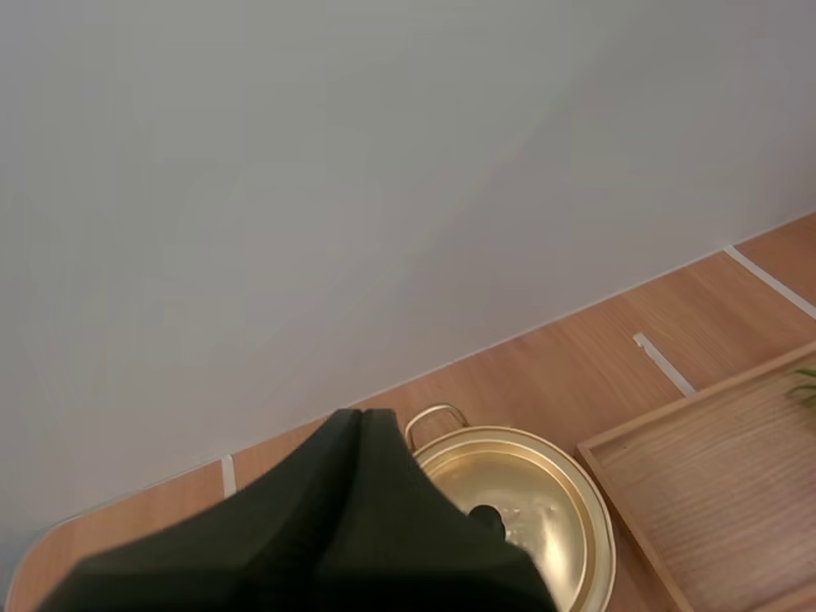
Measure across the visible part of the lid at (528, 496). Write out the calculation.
True size: about 14.7 cm
Opposite edges: (462, 430), (612, 581)
Size in the image = sqrt((612 - 462)^2 + (581 - 430)^2) = 213 px
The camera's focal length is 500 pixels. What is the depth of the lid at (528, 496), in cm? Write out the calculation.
Depth = focal length * true size / size in the image = 500 * 14.7 / 213 = 34.5 cm
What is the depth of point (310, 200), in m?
0.343
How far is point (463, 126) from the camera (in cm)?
34.3
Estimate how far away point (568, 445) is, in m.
0.458
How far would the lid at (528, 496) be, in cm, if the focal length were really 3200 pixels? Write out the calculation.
Depth = focal length * true size / size in the image = 3200 * 14.7 / 213 = 220.8 cm
